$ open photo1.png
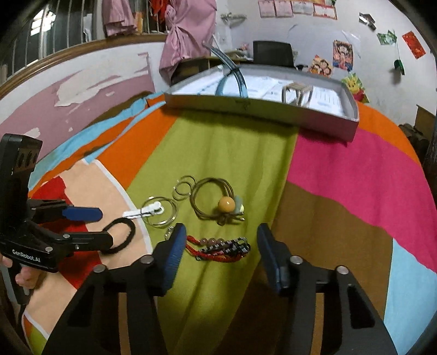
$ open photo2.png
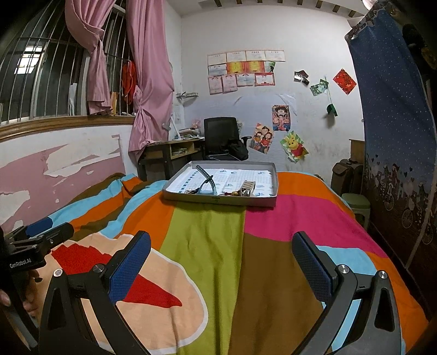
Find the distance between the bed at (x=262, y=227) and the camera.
0.380 meters
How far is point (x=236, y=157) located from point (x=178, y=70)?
1.651 meters
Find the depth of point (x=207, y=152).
2.035 meters
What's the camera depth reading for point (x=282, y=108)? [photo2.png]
2.009 meters
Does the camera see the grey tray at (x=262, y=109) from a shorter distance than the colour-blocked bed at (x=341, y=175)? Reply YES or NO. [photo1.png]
NO
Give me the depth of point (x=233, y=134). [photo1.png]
0.236 meters
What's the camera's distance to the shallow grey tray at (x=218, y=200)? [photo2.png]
0.458 meters
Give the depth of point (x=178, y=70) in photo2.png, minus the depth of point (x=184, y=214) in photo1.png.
1.874 meters
